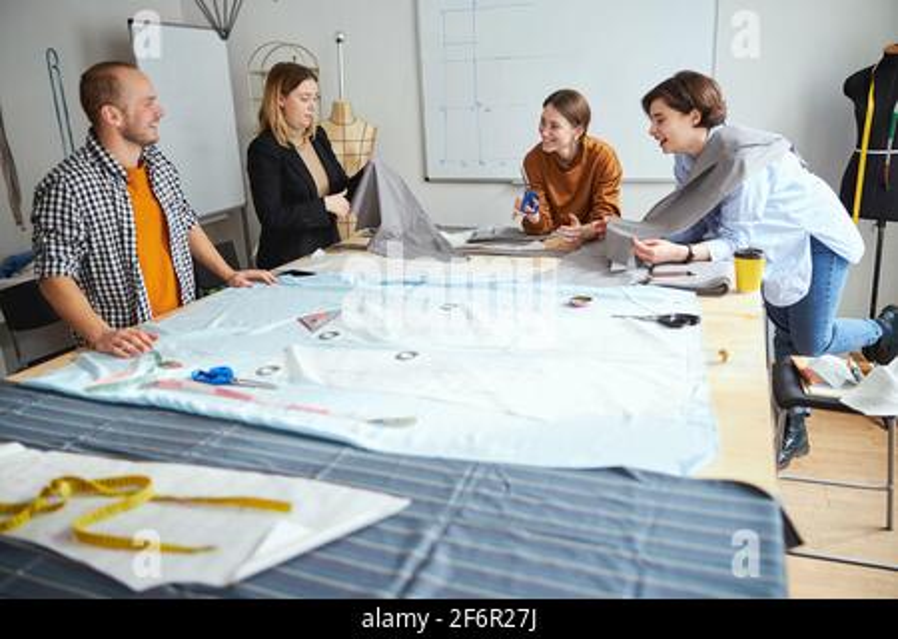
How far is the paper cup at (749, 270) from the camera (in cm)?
191.6
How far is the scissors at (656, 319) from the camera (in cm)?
164.5
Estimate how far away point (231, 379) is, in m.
1.392
